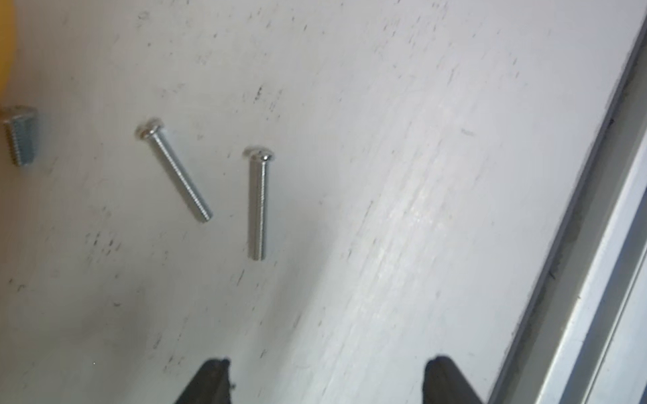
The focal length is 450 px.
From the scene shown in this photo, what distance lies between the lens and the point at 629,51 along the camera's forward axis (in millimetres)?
154

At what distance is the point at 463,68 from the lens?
0.485 ft

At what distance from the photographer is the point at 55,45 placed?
0.132 m

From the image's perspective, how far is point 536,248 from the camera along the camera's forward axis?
6.40 inches

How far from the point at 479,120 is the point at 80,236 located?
133mm

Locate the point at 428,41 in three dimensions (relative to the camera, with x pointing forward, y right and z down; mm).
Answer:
(145, 35, -51)

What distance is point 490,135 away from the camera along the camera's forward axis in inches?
6.03

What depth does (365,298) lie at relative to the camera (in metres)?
0.158

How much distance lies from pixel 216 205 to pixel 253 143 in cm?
2.2

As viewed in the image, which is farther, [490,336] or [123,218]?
[490,336]

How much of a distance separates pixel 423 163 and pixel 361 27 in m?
0.048

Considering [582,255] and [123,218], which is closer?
[123,218]

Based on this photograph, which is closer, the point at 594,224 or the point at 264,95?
the point at 264,95

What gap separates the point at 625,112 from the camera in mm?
157

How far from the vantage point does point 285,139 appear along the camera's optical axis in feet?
0.477

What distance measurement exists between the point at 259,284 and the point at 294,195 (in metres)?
0.029

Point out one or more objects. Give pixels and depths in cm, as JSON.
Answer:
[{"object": "short bolt", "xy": [22, 137], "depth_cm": 13.2}]

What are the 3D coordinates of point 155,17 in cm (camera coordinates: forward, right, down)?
(13.4, -5.2, -5.4)
